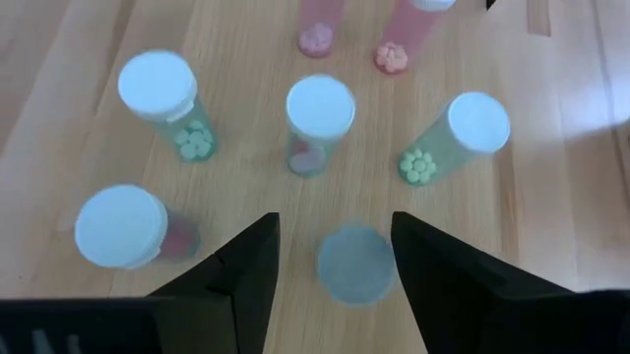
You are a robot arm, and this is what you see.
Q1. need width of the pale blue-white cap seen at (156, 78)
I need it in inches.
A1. Best guess: 1.0 inches.

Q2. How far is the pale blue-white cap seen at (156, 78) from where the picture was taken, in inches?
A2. It's about 4.5 inches away.

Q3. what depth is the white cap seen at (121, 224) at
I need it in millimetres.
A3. That's 100 millimetres.

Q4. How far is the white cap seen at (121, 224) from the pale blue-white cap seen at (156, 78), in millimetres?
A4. roughly 53 millimetres

